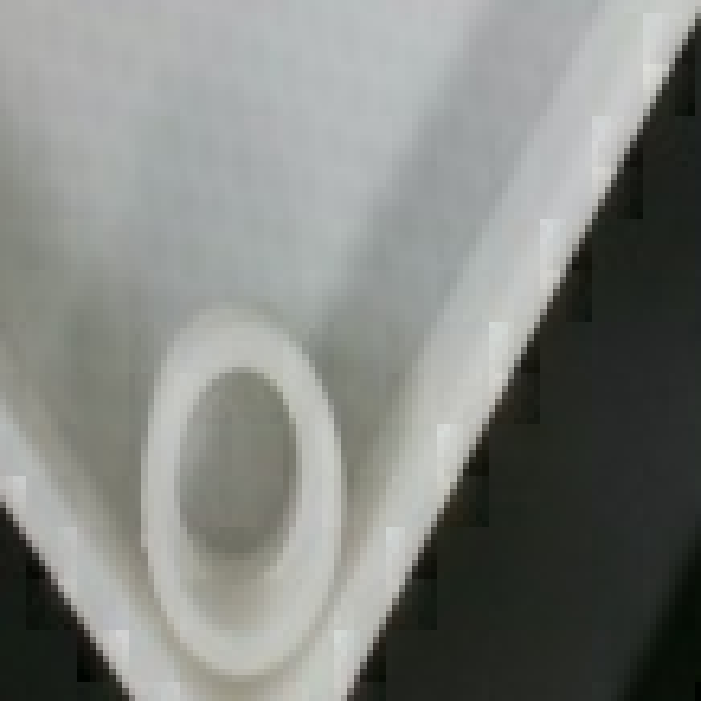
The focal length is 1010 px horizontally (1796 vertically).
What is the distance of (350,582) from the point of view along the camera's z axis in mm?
169

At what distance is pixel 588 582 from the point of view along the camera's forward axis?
20.7cm

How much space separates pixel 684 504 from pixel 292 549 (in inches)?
3.34

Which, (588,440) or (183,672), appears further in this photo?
(588,440)

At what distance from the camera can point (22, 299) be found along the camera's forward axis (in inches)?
7.14

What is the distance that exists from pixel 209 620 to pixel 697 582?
0.104 m

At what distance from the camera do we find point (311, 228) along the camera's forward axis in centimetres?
19.0

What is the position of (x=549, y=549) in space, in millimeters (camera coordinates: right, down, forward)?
(39, 22, 205)

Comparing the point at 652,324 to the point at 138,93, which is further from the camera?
the point at 652,324

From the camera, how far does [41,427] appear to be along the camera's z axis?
6.86 inches

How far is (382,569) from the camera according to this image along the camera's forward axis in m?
0.168

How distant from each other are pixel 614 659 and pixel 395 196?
0.229 ft

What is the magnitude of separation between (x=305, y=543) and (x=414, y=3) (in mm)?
62

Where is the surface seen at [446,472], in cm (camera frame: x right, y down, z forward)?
(1.6, 1.1, 16.6)

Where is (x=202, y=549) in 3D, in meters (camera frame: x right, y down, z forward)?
(-0.028, 0.021, 0.188)

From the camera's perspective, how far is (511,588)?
204mm

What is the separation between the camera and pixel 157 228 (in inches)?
7.28

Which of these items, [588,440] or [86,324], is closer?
[86,324]

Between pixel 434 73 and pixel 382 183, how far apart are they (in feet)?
0.050

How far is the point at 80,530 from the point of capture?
0.522 ft

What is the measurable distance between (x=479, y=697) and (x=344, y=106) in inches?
2.80
